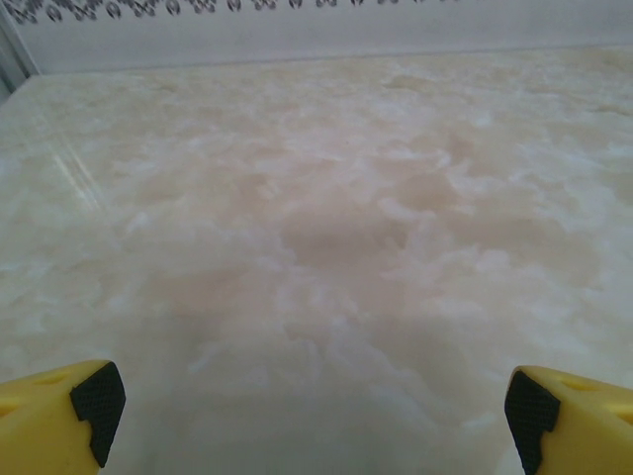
Which one is deeper in the image, the spot at (x=562, y=210) or the spot at (x=37, y=389)?
The spot at (x=562, y=210) lies farther out.

From the camera, how far is the spot at (x=221, y=140)?
About 293 mm from the camera.

I'd like the distance from the camera to the spot at (x=559, y=233).
Maybe 214 mm.

Tell me: the spot at (x=578, y=169) or the spot at (x=304, y=388), which is nearer the camera?
The spot at (x=304, y=388).

